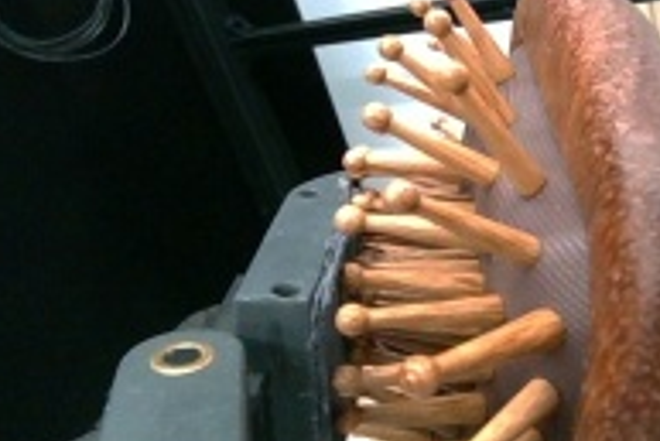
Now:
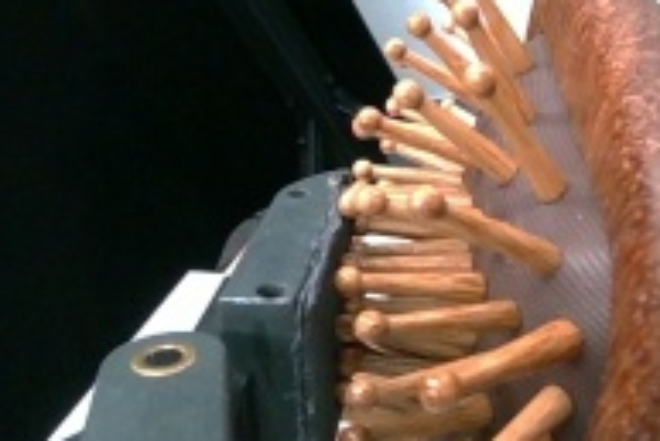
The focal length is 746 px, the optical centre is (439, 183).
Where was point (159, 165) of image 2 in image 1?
[125, 253]
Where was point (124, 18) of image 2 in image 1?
[123, 109]
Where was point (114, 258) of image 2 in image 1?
[63, 339]
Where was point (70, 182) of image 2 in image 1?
[37, 259]
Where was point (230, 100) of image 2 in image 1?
[206, 199]
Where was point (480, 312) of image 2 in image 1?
moved
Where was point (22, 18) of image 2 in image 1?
[27, 97]
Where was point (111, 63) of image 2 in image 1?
[101, 149]
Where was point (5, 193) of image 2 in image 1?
out of view
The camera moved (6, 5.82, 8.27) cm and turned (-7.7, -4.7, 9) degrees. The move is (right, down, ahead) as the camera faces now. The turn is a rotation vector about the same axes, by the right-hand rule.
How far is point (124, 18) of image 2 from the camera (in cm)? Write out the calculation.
In image 1: (123, 109)
Lens distortion: small
Without the rotation = (123, 109) rotated by (7.7, 4.7, -9) degrees = (173, 56)
Disparity in x = 173 - 124 = 49 px
Pixels from centre = 173 - 439 = -266 px
Depth = (focal length * move right - pixels from centre * move ahead) / disparity = (746 * 6 - (-266) * 8.27) / 49 = (4476 - (-2199.82)) / 49 = 6675.82 / 49 = 136.2 cm
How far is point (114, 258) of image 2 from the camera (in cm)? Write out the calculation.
In image 1: (63, 339)
Lens distortion: small
Without the rotation = (63, 339) rotated by (7.7, 4.7, -9) degrees = (164, 282)
Disparity in x = 164 - 114 = 50 px
Pixels from centre = 164 - 439 = -275 px
Depth = (focal length * move right - pixels from centre * move ahead) / disparity = (746 * 6 - (-275) * 8.27) / 50 = (4476 - (-2274.25)) / 50 = 6750.25 / 50 = 135.0 cm
